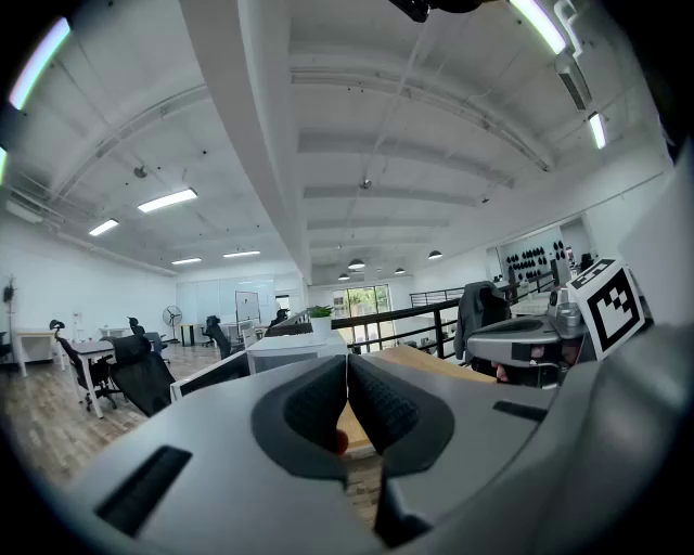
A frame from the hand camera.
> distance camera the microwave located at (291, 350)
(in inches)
about 26 in
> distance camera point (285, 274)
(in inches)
about 256 in
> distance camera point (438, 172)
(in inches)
about 141 in
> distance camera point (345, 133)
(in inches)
about 94 in
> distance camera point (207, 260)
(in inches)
about 219 in
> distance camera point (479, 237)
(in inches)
about 222 in
